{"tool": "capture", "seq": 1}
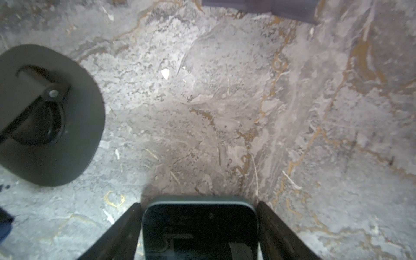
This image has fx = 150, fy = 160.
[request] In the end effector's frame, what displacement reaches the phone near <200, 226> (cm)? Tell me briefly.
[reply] Go 0.3 centimeters right, 0.2 centimeters down and 0.9 centimeters back.
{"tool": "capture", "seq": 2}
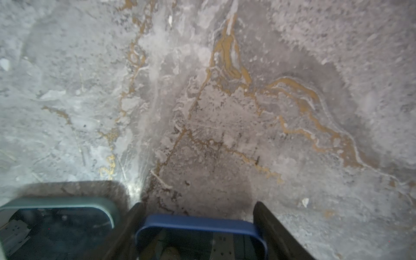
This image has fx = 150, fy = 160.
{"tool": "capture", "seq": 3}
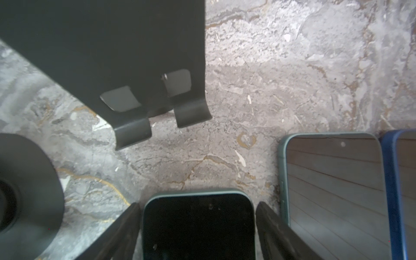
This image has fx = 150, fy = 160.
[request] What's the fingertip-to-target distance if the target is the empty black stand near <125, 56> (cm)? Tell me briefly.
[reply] 8.9 centimeters from the fingertips.
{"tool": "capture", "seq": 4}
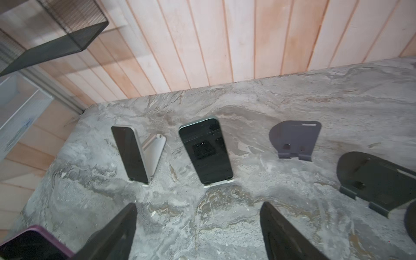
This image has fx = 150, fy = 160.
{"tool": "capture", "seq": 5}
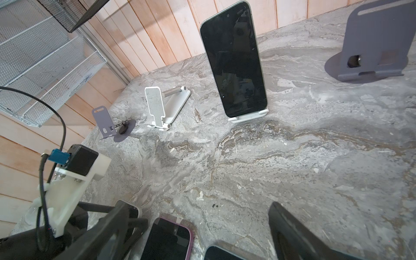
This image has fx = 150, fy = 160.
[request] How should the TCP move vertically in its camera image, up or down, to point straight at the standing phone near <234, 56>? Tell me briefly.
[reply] Up, in the camera frame.
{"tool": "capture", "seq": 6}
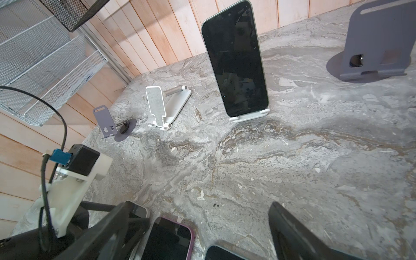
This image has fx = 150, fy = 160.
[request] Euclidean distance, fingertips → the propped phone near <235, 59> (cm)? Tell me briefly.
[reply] 19.7 centimeters in a straight line.
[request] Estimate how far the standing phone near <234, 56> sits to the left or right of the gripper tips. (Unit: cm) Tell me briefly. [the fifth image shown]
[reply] It's 5.7 centimeters right.
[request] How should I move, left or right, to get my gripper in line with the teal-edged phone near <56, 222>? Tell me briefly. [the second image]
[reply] Left for the teal-edged phone near <56, 222>.
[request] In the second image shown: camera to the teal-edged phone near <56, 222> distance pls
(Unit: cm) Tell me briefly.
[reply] Roughly 8.6 centimeters from the viewpoint.
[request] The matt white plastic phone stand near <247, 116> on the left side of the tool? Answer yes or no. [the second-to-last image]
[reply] No
